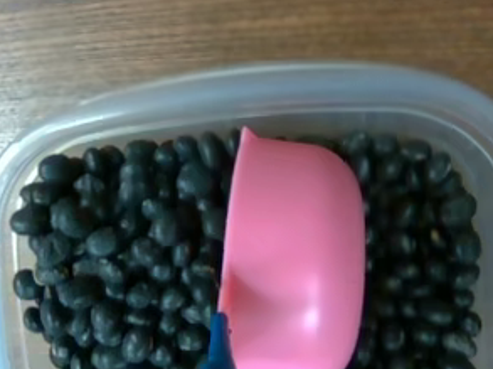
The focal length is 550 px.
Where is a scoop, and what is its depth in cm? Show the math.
Position in the image: (291, 297)
Endpoints: (225, 256), (364, 268)
Size in the image = √((364 − 225)² + (268 − 256)²) = 140 px
True size ≈ 3.6 cm
Distance from the camera = focal length × true size ÷ size in the image = 550 × 3.6 ÷ 140 = 14.1 cm
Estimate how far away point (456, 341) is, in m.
0.16
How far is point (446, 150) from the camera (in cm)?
15.4
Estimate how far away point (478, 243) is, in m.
0.16
